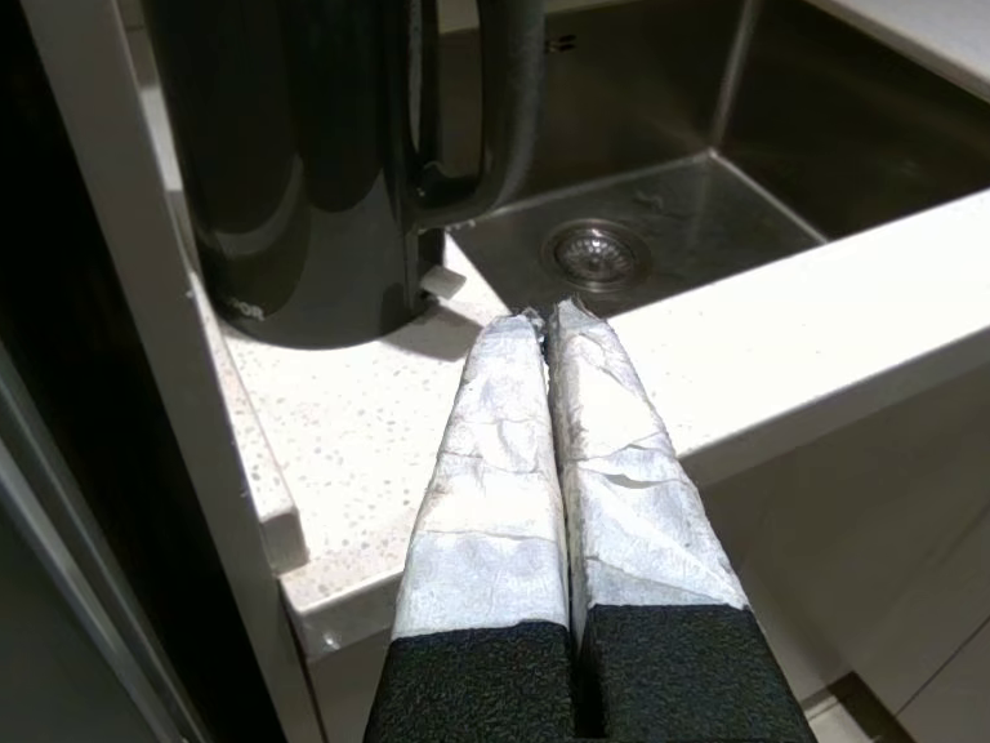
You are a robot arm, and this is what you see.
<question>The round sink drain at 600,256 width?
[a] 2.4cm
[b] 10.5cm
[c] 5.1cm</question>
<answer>b</answer>
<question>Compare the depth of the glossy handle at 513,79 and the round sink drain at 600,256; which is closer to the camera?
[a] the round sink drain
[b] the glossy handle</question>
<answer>b</answer>
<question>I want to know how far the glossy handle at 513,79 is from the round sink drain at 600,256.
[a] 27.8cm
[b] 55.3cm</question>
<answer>b</answer>
